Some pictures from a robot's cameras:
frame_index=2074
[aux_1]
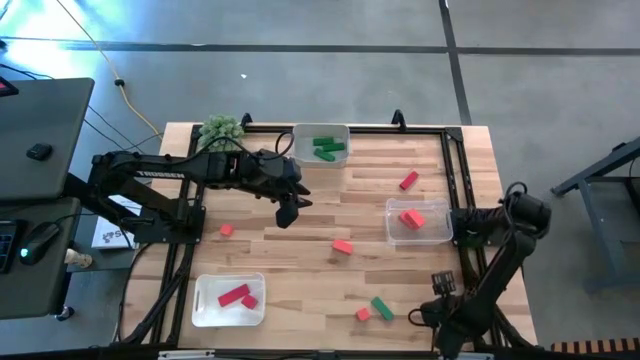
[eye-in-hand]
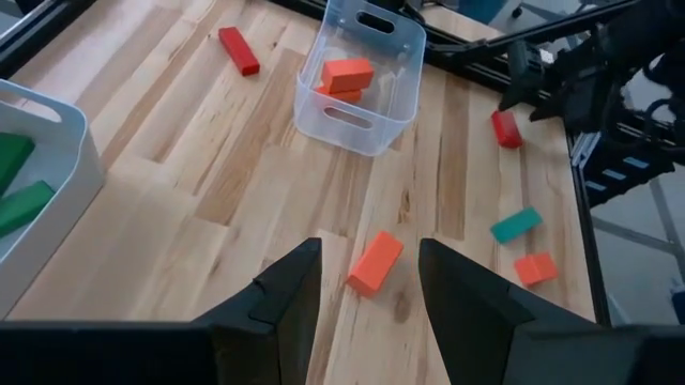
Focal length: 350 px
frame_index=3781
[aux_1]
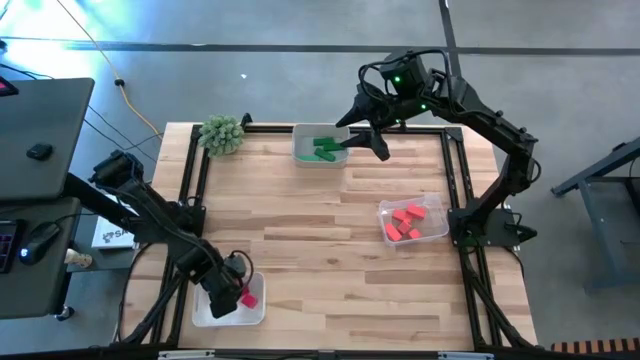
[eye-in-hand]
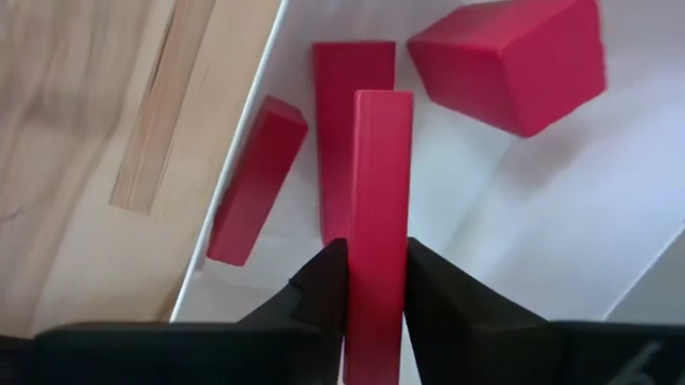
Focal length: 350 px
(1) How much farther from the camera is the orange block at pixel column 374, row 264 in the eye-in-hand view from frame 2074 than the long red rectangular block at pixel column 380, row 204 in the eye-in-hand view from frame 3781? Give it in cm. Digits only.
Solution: 26.6
